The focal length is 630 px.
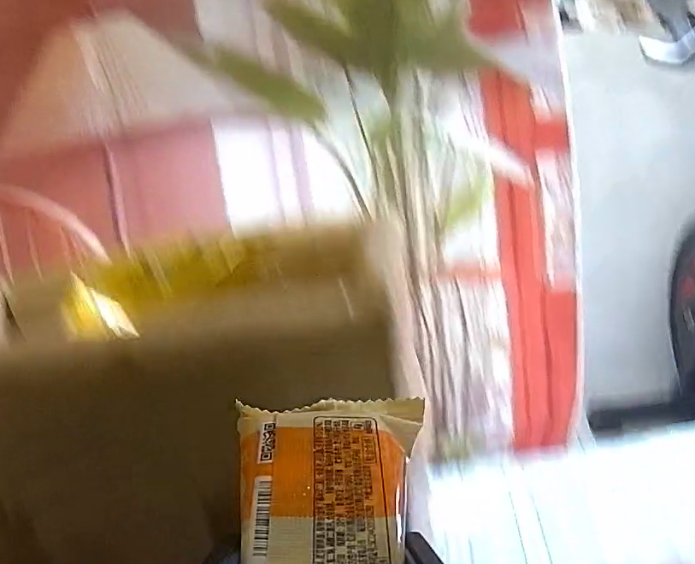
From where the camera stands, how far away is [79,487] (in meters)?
0.222

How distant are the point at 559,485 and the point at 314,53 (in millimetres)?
453

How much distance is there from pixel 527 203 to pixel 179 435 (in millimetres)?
548

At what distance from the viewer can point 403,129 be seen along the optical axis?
2.070 ft

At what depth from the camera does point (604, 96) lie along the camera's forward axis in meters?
1.484

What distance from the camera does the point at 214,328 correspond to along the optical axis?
0.669ft

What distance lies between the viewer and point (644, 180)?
151.4cm

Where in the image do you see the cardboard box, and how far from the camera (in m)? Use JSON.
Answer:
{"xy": [119, 420], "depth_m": 0.212}

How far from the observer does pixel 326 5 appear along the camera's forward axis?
1.962ft

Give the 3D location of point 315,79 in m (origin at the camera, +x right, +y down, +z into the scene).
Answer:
(-0.030, -0.202, 0.612)

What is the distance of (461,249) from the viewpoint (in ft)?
2.177

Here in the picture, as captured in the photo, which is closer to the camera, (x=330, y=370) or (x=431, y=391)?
(x=330, y=370)

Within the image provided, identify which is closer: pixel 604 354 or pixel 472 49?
pixel 472 49

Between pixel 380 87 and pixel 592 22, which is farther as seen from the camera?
pixel 592 22

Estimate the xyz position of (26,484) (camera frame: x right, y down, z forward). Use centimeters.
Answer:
(-12.9, 7.8, 22.4)

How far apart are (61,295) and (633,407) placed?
1.457 metres

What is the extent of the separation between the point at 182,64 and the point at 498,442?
53.0 cm

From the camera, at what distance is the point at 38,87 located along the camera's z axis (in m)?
0.552
